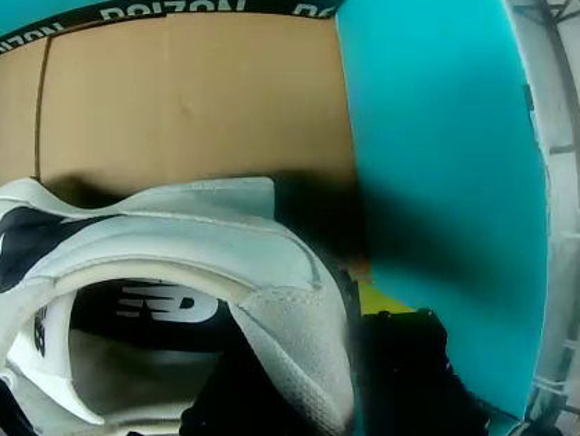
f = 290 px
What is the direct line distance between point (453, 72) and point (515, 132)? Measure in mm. 41
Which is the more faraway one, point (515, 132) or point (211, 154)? point (211, 154)
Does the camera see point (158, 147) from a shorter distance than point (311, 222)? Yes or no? Yes
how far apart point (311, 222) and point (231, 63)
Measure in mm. 130
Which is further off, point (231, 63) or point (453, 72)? point (231, 63)
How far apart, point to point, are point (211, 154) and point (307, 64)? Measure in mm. 98
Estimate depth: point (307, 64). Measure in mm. 200
